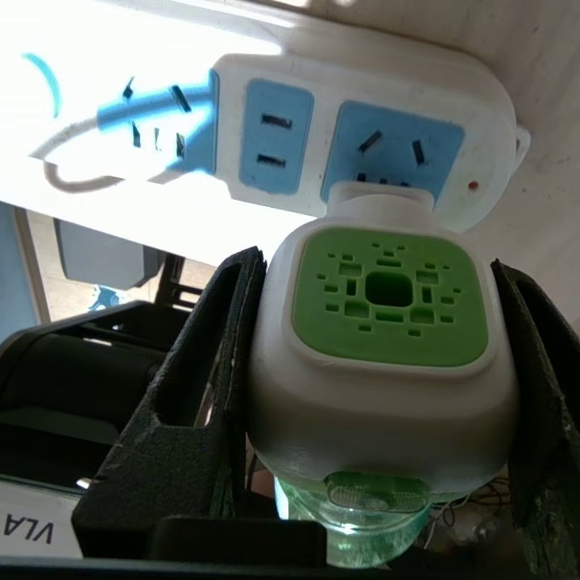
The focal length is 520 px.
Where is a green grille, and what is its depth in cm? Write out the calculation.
Position in the image: (390, 304)
Edges: (295, 288), (483, 307)
Span in pixels = √((483 - 295)² + (307 - 288)²) = 189 px
Actual span ≈ 3.3 cm
Distance = focal length · actual span / span in pixels = 520 · 3.3 / 189 = 9.1 cm
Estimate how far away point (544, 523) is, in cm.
7.7
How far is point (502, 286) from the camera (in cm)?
10.2
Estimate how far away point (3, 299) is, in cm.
121.1
